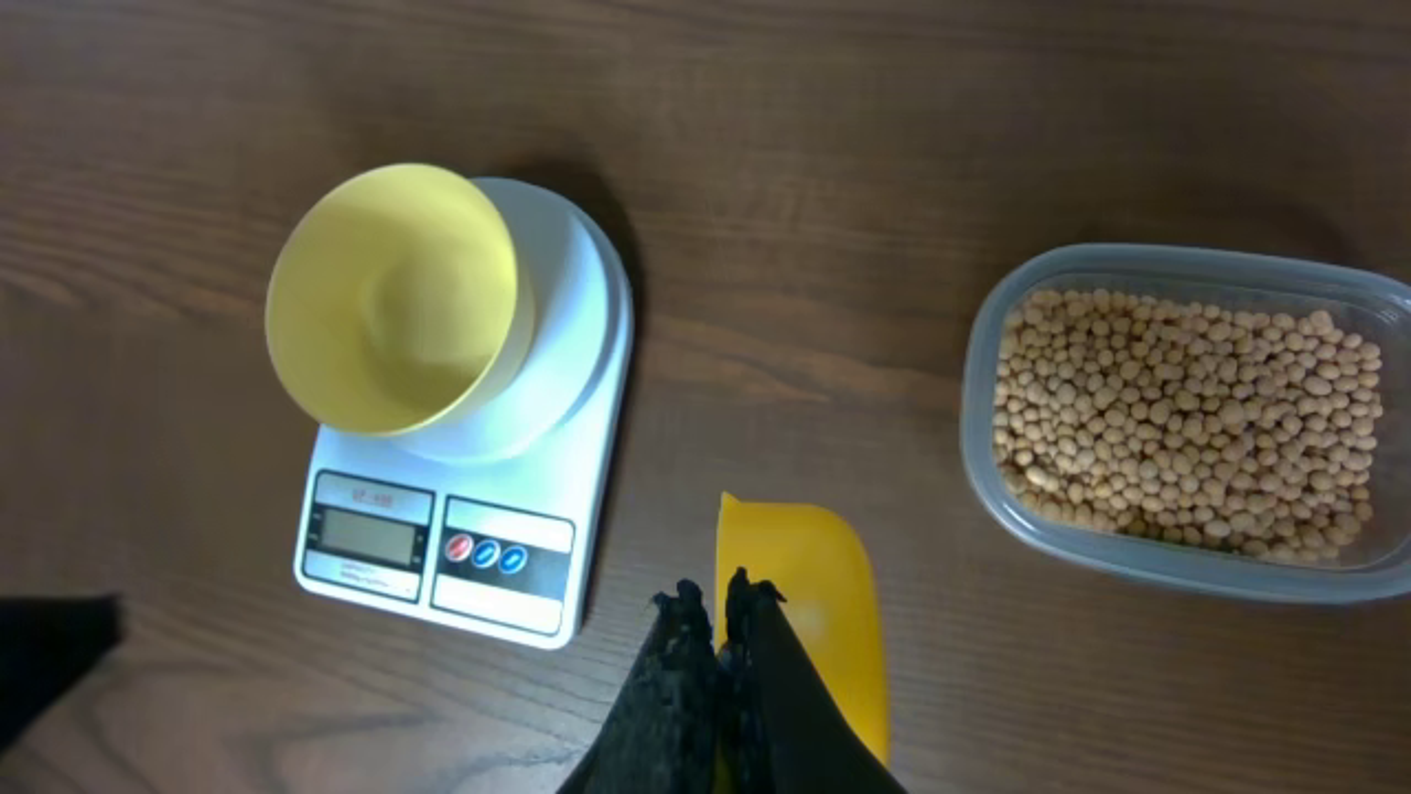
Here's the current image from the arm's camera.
**Question:** Starting from the centre of the picture, which direction leads toward the bowl at x=1251, y=283, right or left?
[a] right
[b] left
**Answer:** [a] right

**Question:** After a pan to centre the bowl at x=1251, y=283 that goes twice as far as needed, on which side of centre does the bowl at x=1251, y=283 end up, left or right?
[a] left
[b] right
**Answer:** [a] left

**Question:** Where, right or left, would the white scale at x=448, y=528 be in a top-bottom flipped copy of the picture?
[a] right
[b] left
**Answer:** [b] left

